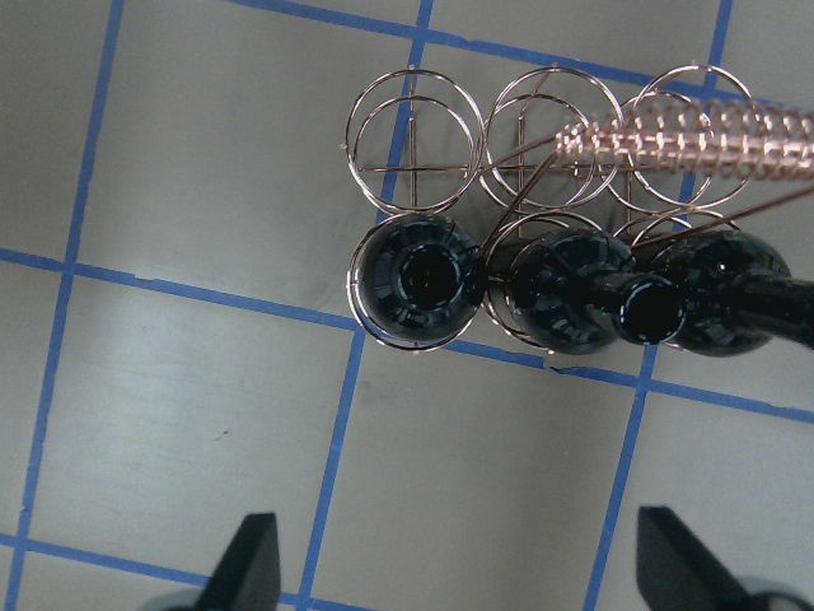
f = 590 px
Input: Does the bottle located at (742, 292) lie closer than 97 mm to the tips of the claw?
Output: No.
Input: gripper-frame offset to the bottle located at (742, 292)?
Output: 149 mm right; 53 mm up; 131 mm forward.
